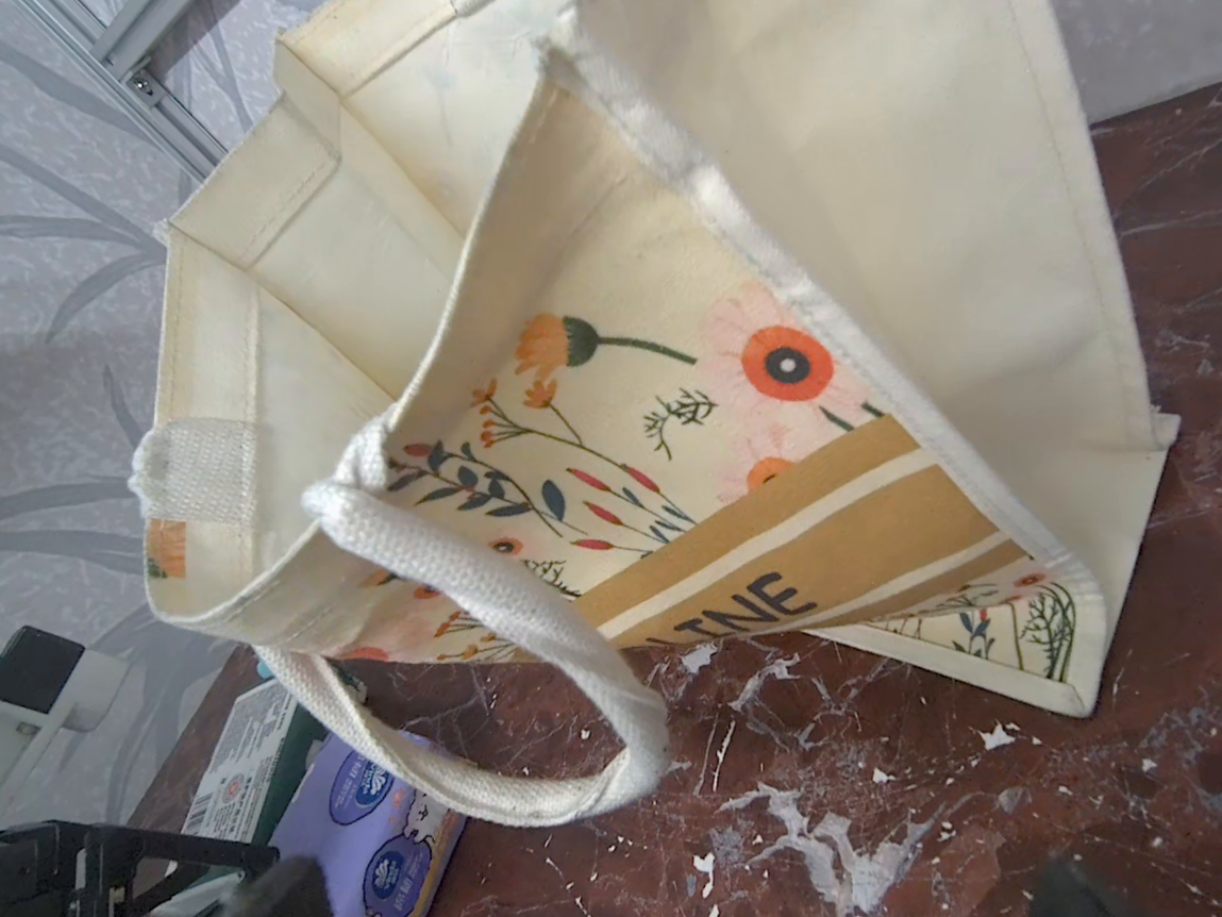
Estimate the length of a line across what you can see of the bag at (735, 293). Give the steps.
Physical size ≈ 32.5 cm
Edges: (155, 413), (1106, 218)
Size in the image = √((1106 − 155)² + (413 − 218)²) = 971 px
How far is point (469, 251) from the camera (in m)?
0.139
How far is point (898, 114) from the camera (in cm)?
20.2
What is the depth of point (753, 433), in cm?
21.1
